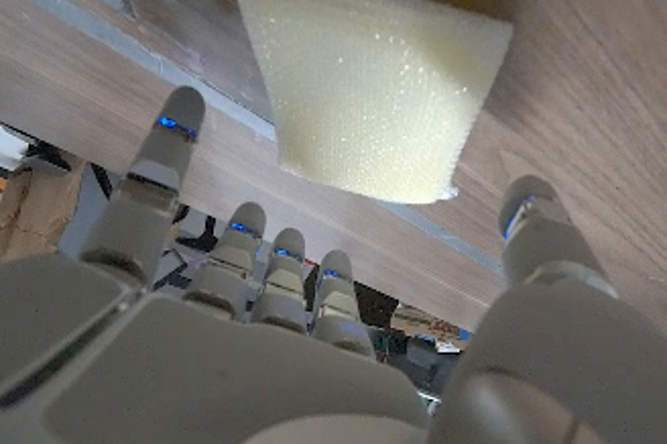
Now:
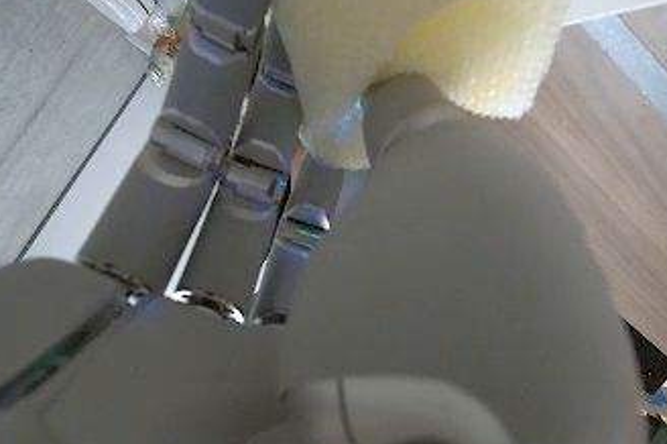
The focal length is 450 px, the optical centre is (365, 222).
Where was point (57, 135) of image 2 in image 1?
out of view
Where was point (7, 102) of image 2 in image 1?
out of view
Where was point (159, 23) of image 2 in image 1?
out of view
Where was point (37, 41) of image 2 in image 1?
out of view
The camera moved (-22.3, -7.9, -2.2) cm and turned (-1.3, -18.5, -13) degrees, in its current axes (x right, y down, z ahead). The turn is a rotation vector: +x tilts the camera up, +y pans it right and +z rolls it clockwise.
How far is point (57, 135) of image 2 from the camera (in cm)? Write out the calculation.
Match in image 1: out of view, so can't triangulate
Depth by eye ~ 144.4 cm
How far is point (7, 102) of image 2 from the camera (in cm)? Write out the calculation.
Match in image 1: out of view, so can't triangulate
Depth by eye ~ 101.7 cm
